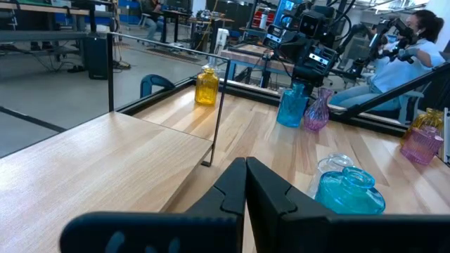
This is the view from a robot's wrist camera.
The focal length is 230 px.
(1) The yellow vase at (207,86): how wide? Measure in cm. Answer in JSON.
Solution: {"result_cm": 5.8}
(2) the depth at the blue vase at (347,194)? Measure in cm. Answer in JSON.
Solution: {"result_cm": 24.2}
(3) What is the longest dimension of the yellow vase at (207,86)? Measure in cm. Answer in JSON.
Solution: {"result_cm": 10.1}
